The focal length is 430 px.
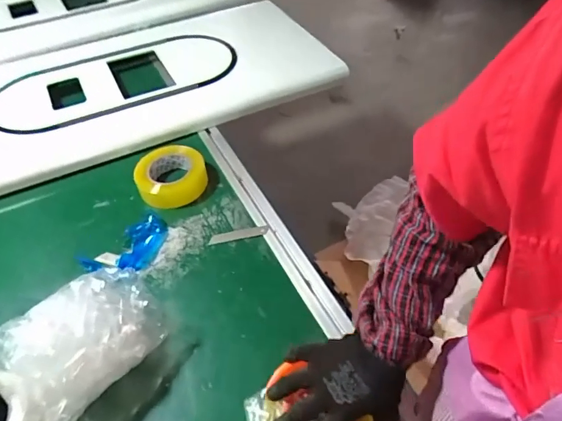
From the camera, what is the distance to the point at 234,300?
2.175 feet

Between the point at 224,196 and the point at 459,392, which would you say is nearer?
the point at 459,392

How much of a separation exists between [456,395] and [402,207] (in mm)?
195

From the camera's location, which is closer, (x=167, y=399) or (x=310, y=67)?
(x=167, y=399)

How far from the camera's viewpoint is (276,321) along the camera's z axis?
0.641 metres

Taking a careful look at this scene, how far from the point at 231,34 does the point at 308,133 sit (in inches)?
47.80

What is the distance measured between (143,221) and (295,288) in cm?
30.8

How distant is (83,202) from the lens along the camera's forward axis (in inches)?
31.30

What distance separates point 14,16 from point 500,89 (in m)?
1.513

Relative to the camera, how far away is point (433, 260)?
426 mm

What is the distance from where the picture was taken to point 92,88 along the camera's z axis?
1018 mm

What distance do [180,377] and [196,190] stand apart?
1.102ft

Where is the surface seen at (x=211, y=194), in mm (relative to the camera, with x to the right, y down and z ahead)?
(-130, -30, 804)

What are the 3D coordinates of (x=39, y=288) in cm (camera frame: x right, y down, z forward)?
(-39.5, 12.7, 70.5)

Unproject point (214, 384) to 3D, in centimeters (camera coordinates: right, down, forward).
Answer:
(-8.9, 23.2, 57.4)

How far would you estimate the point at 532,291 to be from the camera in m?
0.241

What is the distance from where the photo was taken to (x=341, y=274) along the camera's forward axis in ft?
4.639

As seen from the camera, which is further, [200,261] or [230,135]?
[230,135]

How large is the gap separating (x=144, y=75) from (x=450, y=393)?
98.4cm

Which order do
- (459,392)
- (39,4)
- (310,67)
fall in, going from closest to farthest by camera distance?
(459,392)
(310,67)
(39,4)

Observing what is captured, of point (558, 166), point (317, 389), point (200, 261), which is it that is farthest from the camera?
point (200, 261)

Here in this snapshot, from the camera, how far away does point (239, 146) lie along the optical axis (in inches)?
80.64

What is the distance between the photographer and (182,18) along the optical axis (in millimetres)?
1099
